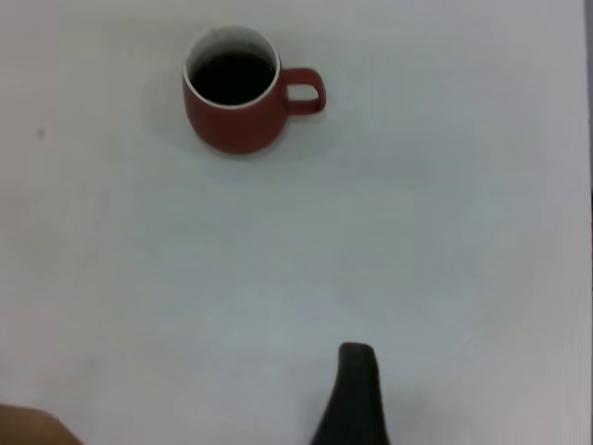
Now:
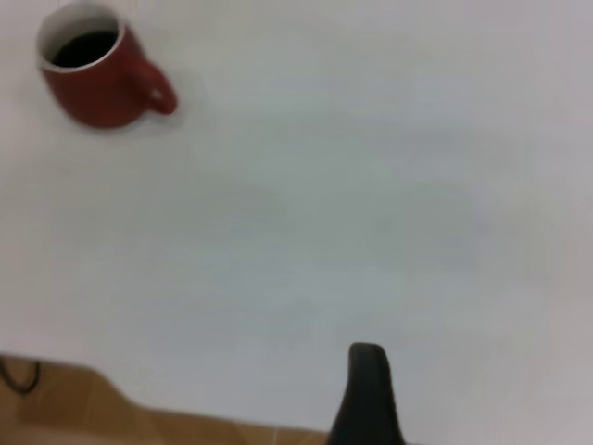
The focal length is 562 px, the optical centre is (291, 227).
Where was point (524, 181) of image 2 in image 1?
[479, 218]
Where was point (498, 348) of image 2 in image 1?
[443, 390]
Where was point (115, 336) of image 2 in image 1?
[64, 378]
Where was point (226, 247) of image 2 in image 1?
[179, 284]
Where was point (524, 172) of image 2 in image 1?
[480, 209]
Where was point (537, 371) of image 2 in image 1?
[479, 414]
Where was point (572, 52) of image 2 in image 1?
[536, 78]
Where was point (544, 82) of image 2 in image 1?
[506, 111]
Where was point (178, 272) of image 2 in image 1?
[129, 310]
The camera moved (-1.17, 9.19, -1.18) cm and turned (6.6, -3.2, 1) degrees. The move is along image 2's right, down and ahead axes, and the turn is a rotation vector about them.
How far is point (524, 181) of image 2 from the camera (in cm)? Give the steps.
Match in image 1: (479, 218)
Lens distortion: small
Corrected for the turn = (479, 218) rotated by (-6.6, 3.2, -1) degrees = (516, 280)
Shift in y = 280 − 181 = 99 px
Pixels from centre = 280 − 227 = 53 px
Depth = (focal length × move down − pixels from centre × move ahead) ÷ shift = (562 × 9.19 − 53 × (-1.18)) ÷ 99 = (5164.78 − (-62.54)) ÷ 99 = 5227.32 ÷ 99 = 52.8 cm
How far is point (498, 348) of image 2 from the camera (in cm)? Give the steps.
Match in image 1: (443, 390)
Lens distortion: small
Corrected for the turn = (443, 390) rotated by (-6.6, 3.2, -1) degrees = (488, 463)
Shift in y = 463 − 348 = 115 px
Pixels from centre = 463 − 227 = 236 px
Depth = (focal length × move down − pixels from centre × move ahead) ÷ shift = (562 × 9.19 − 236 × (-1.18)) ÷ 115 = (5164.78 − (-278.48)) ÷ 115 = 5443.26 ÷ 115 = 47.3 cm
